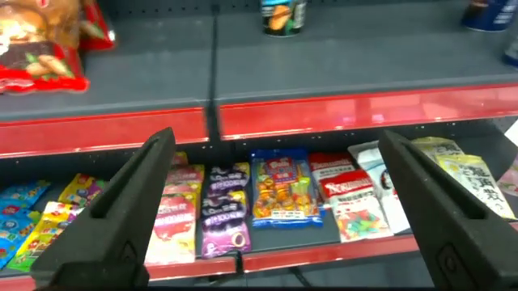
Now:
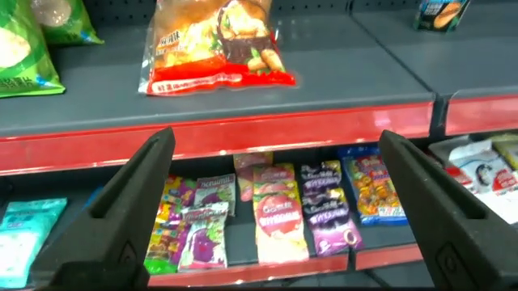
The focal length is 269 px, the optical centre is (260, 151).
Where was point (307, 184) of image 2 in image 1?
[212, 186]
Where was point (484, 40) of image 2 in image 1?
[320, 43]
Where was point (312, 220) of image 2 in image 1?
[207, 222]
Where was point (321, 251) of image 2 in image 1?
[207, 253]
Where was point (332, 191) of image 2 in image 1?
[233, 194]
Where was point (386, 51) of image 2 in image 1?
[212, 54]
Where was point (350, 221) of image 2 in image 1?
[243, 223]
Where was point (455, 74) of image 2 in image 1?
[251, 78]
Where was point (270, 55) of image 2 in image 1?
[49, 60]
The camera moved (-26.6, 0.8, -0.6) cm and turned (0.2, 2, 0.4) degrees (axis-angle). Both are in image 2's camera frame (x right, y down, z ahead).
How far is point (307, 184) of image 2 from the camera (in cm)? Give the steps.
In image 1: (212, 186)
Lens distortion: small
Without the rotation = (212, 186) rotated by (-0.2, -2, -0.4) degrees = (202, 188)
Shift in x = 202 - 307 = -105 px
Pixels from centre = 202 - 260 = -58 px
Depth = (focal length * move right - pixels from centre * move ahead) / shift = (269 * (-26.6) - (-58) * (-0.6)) / (-105) = (-7155.4 - 34.8) / (-105) = -7190.2 / (-105) = 68.5 cm
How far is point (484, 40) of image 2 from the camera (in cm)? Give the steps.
In image 1: (320, 43)
Lens distortion: small
Without the rotation = (320, 43) rotated by (-0.2, -2, -0.4) degrees = (309, 44)
Shift in x = 309 - 484 = -175 px
Pixels from centre = 309 - 260 = 49 px
Depth = (focal length * move right - pixels from centre * move ahead) / shift = (269 * (-26.6) - 49 * (-0.6)) / (-175) = (-7155.4 - (-29.4)) / (-175) = -7126 / (-175) = 40.7 cm
